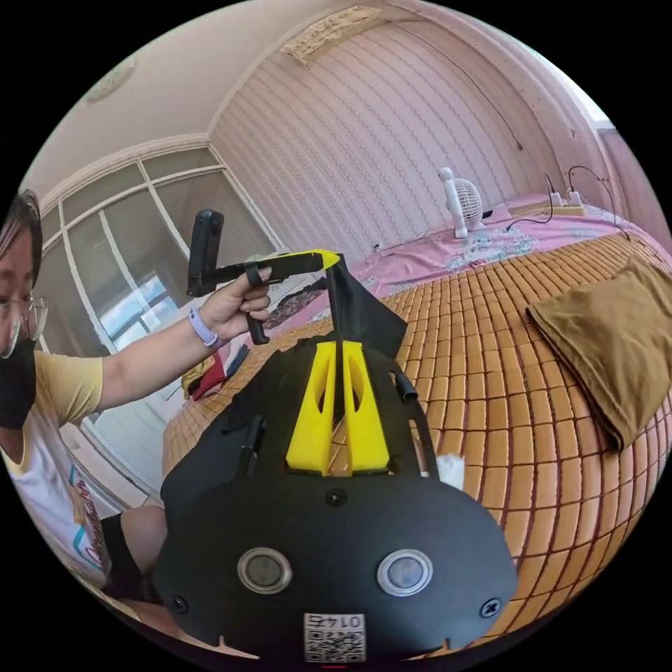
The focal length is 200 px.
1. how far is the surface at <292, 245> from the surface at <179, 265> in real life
~1322 mm
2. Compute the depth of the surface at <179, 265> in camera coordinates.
~1468 mm
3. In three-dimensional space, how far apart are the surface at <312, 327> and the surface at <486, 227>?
~975 mm
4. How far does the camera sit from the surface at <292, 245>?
~2225 mm
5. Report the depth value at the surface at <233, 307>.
~261 mm
